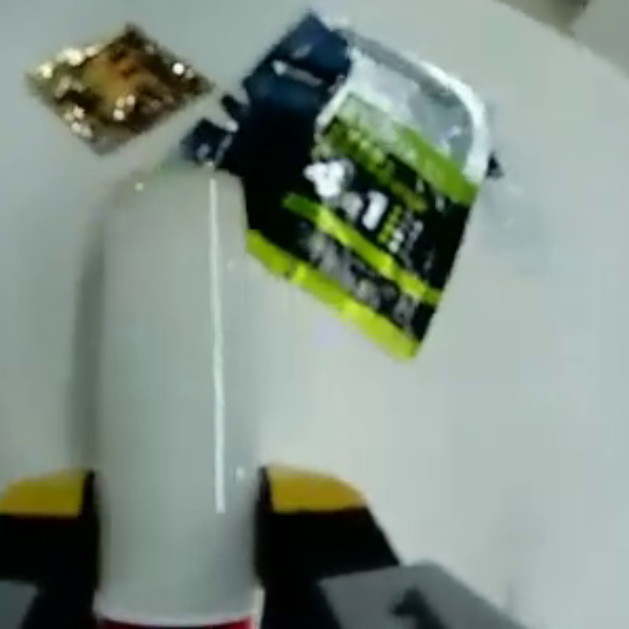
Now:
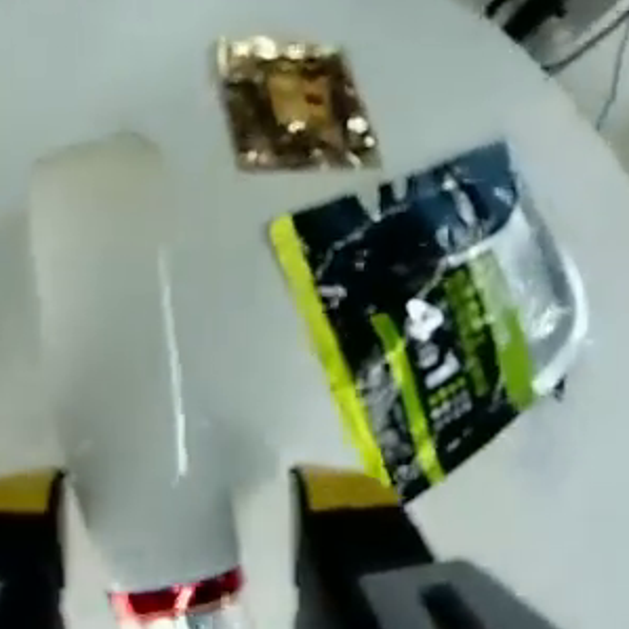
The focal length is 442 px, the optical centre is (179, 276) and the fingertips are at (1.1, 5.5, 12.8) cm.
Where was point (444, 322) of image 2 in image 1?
[347, 170]
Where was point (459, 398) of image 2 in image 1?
[406, 223]
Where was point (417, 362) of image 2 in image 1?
[347, 214]
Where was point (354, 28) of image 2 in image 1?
[134, 4]
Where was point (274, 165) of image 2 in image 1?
[124, 136]
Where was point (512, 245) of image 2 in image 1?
[368, 81]
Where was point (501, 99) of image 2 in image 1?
out of view
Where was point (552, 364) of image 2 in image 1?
[472, 154]
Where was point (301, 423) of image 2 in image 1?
[269, 328]
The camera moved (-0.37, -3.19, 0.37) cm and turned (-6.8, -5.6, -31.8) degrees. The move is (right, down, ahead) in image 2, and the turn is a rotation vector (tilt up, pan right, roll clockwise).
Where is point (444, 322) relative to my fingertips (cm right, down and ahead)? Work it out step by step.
Match in image 1: (347, 170)
Lens distortion: too large to triangulate
Depth by eye ~ 14.8 cm
Right of the camera ~ 10.3 cm
Down from the camera ~ 1.8 cm
Offset = (right, down, depth) - fingertips = (10.3, 1.8, 14.8) - (1.1, 5.5, 12.8) = (9.2, -3.7, 2.0) cm
If I closed now, would that point be between the fingertips? no
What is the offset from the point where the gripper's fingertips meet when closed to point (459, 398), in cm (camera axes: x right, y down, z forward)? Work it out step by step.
Match in image 1: (406, 223)
Lens distortion: too large to triangulate
Depth by eye ~ 14.2 cm
Right of the camera ~ 10.9 cm
Down from the camera ~ 4.8 cm
Offset = (right, down, depth) - fingertips = (10.9, 4.8, 14.2) - (1.1, 5.5, 12.8) = (9.8, -0.7, 1.4) cm
If I closed now, would that point be between the fingertips? no
